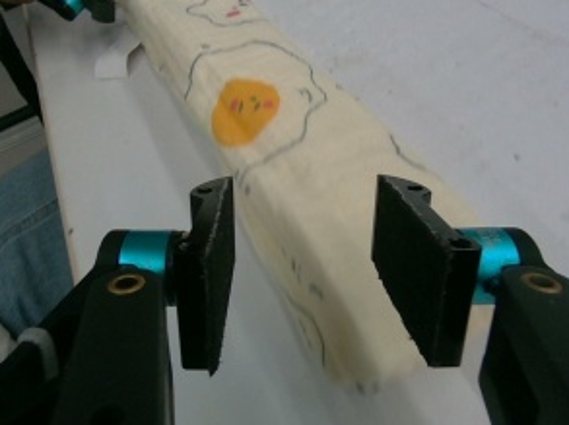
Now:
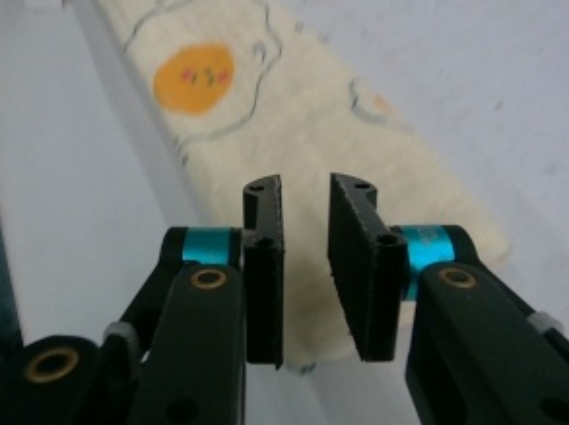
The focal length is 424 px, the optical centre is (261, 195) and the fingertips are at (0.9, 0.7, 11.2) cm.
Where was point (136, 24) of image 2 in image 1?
[190, 70]
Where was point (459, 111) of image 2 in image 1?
[481, 163]
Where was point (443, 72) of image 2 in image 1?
[465, 127]
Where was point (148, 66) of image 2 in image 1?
[205, 110]
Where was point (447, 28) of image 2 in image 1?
[467, 86]
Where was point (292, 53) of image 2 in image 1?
[335, 101]
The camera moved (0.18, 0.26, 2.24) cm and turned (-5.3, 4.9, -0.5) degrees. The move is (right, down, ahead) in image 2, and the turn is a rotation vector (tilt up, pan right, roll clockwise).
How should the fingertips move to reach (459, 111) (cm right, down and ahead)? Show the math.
Match in image 1: (481, 163)
Lens distortion: small
Corrected for the turn = (481, 163) rotated by (5.3, -4.9, 0.5) degrees = (439, 127)
Parallax in x = 439 - 459 = -20 px
Pixels from centre = 439 - 261 = 178 px
Depth = (focal length · move right - pixels from centre · move ahead) / parallax = (424 · 0.18 - 178 · 2.24) / (-20) = (76.32 - 398.72) / (-20) = -322.4 / (-20) = 16.1 cm
Right of the camera = (x - centre x) · depth / focal length = (459 - 261) · 16.1 / 424 = 7.5 cm
Down from the camera = (y - centre y) · depth / focal length = (111 - 195) · 16.1 / 424 = -3.2 cm
From the fingertips = (right, down, depth) - fingertips = (7.5, -3.2, 16.1) - (0.9, 0.7, 11.2) = (6.6, -3.9, 4.9) cm
Would the fingertips close on that exact spot? no
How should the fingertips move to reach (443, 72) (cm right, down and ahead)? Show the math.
Match in image 1: (465, 127)
Lens distortion: small
Corrected for the turn = (465, 127) rotated by (5.3, -4.9, 0.5) degrees = (426, 91)
Parallax in y = 91 - 72 = 19 px
Pixels from centre = 91 - 195 = -104 px
Depth = (focal length · move down - pixels from centre · move ahead) / parallax = (424 · 0.26 - (-104) · 2.24) / 19 = (110.24 - (-232.96)) / 19 = 343.2 / 19 = 18.1 cm
Right of the camera = (x - centre x) · depth / focal length = (443 - 261) · 18.1 / 424 = 7.8 cm
Down from the camera = (y - centre y) · depth / focal length = (72 - 195) · 18.1 / 424 = -5.3 cm
From the fingertips = (right, down, depth) - fingertips = (7.8, -5.3, 18.1) - (0.9, 0.7, 11.2) = (6.9, -6.0, 6.9) cm
Would the fingertips close on that exact spot? no
